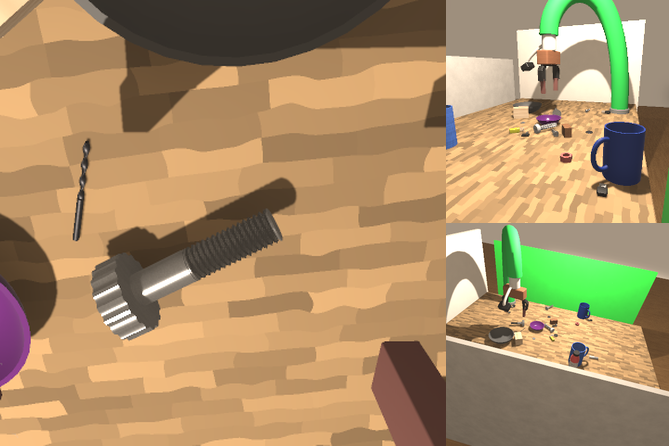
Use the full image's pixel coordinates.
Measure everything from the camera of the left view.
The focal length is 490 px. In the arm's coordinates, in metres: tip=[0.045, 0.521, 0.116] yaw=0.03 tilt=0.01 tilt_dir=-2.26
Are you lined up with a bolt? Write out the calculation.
Bolt: pixel (136, 290)
Spot straight below the gripper: (183, 187)
Gap right in the image: about -0.022 m
Gap up in the image: about -0.038 m
Image right, in the arm's axes = (cos(yaw), sin(yaw)) = (cos(0.03), sin(0.03)) = (1.000, 0.030)
Image up, in the arm's axes = (-sin(yaw), cos(yaw)) = (-0.030, 1.000)
Move = gap right * image right + gap up * image up = -0.022 * (1.000, 0.030) + (-0.038) * (-0.030, 1.000) = (-0.021, -0.039) m
New position = tip + move = (0.045, 0.521) + (-0.021, -0.039) = (0.024, 0.482) m
Length of the move = sqrt((-0.021)^2 + (-0.039)^2) = 0.044 m
Lined up (within 0.02 m)? 0.044 >= 0.02, so no
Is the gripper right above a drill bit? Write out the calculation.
Drill bit: pixel (81, 193)
Spot straight below the gripper: (183, 187)
Gap right in the image: about -0.047 m
Gap up in the image: about -0.002 m
Image right, in the arm's axes = (cos(yaw), sin(yaw)) = (cos(0.03), sin(0.03)) = (1.000, 0.030)
Image up, in the arm's axes = (-sin(yaw), cos(yaw)) = (-0.030, 1.000)
Move = gap right * image right + gap up * image up = -0.047 * (1.000, 0.030) + (-0.002) * (-0.030, 1.000) = (-0.047, -0.003) m
New position = tip + move = (0.045, 0.521) + (-0.047, -0.003) = (-0.002, 0.518) m
Length of the move = sqrt((-0.047)^2 + (-0.003)^2) = 0.047 m
Lined up (within 0.02 m)? 0.047 >= 0.02, so no
